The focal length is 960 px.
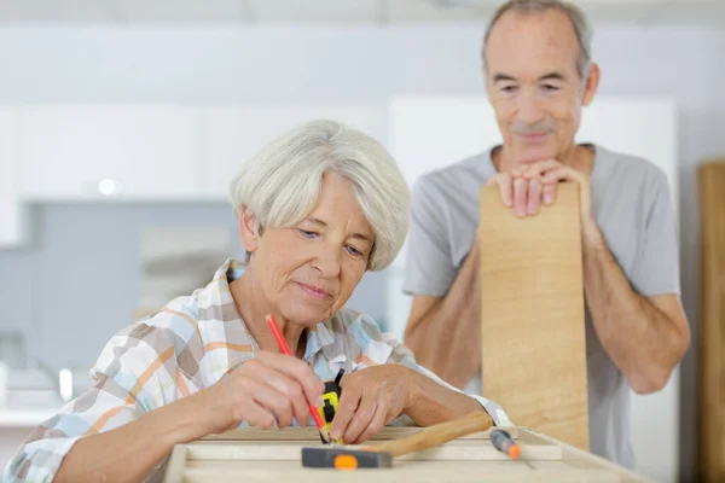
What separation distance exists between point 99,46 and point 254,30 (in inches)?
31.2

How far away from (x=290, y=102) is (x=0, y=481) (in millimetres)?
3893

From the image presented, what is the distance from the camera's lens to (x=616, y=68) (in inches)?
194

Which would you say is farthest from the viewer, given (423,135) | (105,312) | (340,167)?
(105,312)

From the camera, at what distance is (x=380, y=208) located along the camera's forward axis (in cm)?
138

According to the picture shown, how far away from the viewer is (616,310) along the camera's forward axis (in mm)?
1664

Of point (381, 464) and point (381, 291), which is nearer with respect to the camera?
point (381, 464)

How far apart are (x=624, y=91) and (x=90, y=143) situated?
266 cm

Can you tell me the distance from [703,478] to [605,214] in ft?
11.3

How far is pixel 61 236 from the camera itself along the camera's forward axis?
4785 mm

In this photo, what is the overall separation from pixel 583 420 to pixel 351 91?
3.56 metres

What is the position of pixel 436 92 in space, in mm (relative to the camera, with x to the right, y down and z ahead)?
(382, -768, 4926)

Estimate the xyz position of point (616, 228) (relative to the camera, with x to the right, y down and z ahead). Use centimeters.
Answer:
(46, -2, 173)

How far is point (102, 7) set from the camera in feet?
15.1

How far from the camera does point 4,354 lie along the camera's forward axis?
185 inches

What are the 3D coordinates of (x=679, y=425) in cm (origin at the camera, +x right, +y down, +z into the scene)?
(163, 94, 491)

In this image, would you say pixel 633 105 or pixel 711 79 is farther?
pixel 711 79

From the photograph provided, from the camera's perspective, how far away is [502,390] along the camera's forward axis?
1562 millimetres

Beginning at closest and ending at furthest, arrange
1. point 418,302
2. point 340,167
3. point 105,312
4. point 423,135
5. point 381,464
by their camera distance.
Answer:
point 381,464 → point 340,167 → point 418,302 → point 423,135 → point 105,312

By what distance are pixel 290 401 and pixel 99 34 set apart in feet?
13.8

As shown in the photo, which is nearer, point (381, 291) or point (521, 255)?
point (521, 255)

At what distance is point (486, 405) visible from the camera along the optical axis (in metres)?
1.44

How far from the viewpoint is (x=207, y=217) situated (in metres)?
4.80
